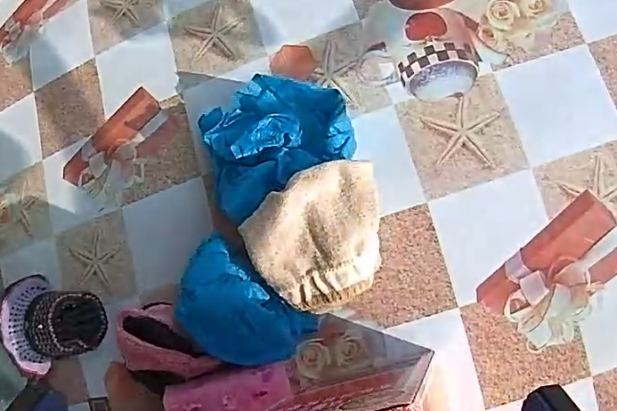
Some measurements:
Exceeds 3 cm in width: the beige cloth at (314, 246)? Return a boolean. True
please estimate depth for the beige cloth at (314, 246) Approximately 28.8 cm.
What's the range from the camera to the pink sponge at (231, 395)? Approximately 28.5 cm.
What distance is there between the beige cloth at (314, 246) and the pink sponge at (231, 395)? Approximately 9.2 cm.
